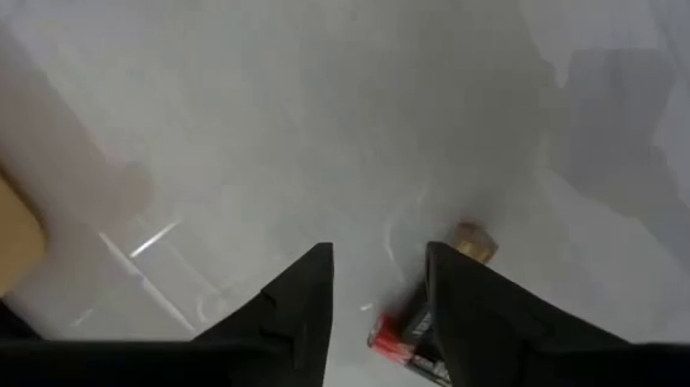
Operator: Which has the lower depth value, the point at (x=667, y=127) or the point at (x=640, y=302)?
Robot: the point at (x=667, y=127)
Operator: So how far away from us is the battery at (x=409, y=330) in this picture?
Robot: roughly 13.8 cm
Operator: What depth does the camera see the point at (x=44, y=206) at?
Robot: roughly 17.0 cm
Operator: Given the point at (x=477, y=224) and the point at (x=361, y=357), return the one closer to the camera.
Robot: the point at (x=477, y=224)
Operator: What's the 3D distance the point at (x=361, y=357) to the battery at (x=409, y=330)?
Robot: roughly 3.5 cm
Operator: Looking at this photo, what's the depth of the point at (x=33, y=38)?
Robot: roughly 13.3 cm
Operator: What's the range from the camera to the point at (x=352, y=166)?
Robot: roughly 12.5 cm
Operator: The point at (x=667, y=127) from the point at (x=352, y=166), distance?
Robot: roughly 8.4 cm
